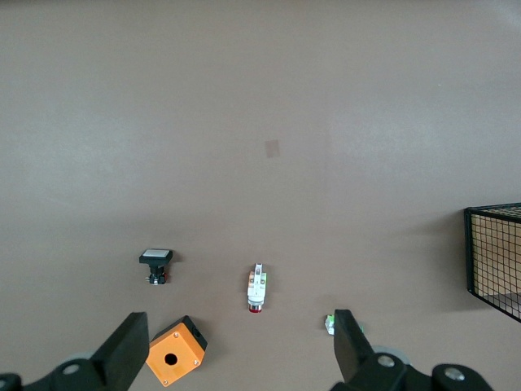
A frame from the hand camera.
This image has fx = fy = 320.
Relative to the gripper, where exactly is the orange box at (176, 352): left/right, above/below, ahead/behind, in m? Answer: left: 0.135 m, down: 0.225 m, forward: 0.341 m
